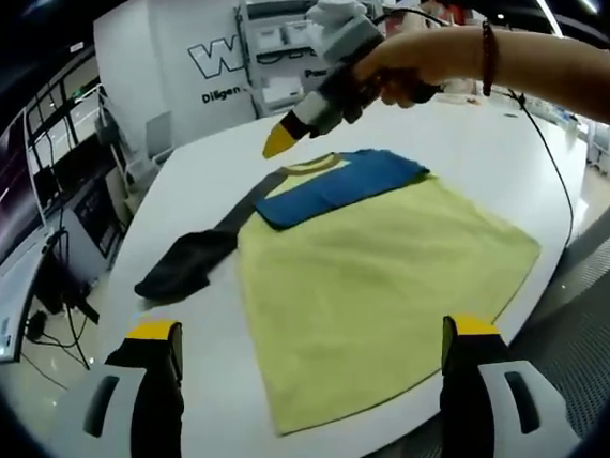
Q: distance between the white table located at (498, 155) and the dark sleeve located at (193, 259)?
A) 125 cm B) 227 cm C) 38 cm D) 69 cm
D)
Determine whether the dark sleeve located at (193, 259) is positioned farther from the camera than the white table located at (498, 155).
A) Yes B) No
B)
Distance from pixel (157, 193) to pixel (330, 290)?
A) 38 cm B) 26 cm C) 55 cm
C)
